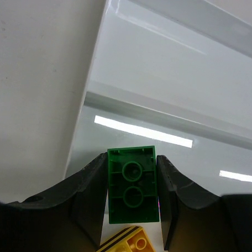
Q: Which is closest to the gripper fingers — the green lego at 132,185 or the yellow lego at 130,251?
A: the green lego
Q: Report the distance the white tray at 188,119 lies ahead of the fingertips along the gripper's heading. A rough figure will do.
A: about 62mm
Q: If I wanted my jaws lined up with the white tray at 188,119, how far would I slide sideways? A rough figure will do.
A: 48mm to the right
